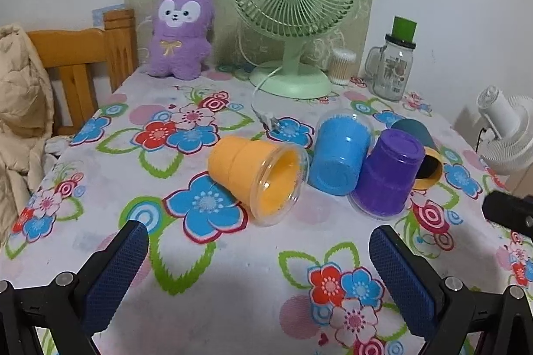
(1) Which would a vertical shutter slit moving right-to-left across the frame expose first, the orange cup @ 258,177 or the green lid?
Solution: the green lid
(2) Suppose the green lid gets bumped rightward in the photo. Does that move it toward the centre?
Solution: no
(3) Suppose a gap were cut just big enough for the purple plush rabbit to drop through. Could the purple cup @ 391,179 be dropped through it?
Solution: yes
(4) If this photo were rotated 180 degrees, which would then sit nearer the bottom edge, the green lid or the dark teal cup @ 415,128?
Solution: the green lid
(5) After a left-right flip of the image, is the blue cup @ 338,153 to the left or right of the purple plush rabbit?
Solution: left
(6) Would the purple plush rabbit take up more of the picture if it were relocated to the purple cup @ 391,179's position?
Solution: yes
